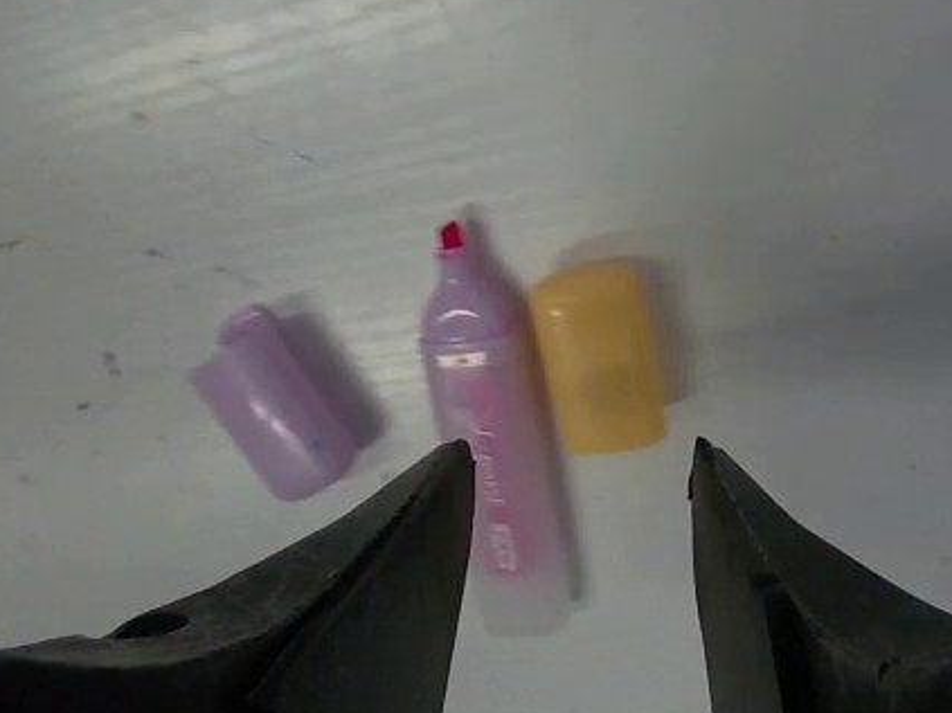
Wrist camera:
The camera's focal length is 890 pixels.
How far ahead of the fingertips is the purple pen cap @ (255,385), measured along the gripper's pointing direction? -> That'd be 4.4 cm.
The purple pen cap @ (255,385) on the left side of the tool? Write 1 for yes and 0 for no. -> 1
